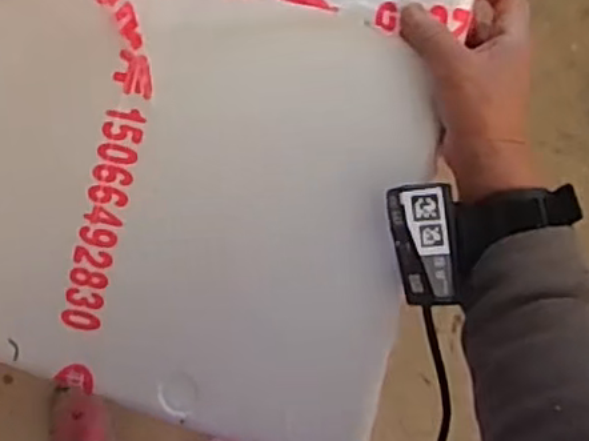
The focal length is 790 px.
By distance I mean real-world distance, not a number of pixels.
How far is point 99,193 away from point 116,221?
0.03 m

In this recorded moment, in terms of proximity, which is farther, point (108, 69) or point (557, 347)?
point (108, 69)

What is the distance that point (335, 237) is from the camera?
1.794ft

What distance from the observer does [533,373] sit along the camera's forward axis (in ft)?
1.42

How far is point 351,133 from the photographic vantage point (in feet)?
1.77

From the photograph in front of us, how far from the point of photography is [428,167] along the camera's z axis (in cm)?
53.0

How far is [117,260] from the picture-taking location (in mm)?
561

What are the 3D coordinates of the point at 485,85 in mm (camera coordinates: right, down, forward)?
(110, -80, 490)

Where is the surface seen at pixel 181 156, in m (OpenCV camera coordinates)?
(-0.080, -0.046, 0.558)

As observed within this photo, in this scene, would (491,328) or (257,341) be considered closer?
(491,328)

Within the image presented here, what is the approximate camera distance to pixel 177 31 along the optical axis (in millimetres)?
552

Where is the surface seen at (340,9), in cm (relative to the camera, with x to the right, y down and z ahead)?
(2.9, -13.9, 53.2)

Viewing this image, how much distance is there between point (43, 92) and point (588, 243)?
1.23m

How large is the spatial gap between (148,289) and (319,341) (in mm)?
125

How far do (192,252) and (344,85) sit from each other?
15.5 centimetres

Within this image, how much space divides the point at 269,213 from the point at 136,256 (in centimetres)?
10.0

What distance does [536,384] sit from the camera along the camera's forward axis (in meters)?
0.43

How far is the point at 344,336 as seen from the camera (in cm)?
54.1

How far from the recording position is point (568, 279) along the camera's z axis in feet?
1.47

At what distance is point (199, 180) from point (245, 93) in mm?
69

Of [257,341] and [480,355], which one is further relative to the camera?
[257,341]
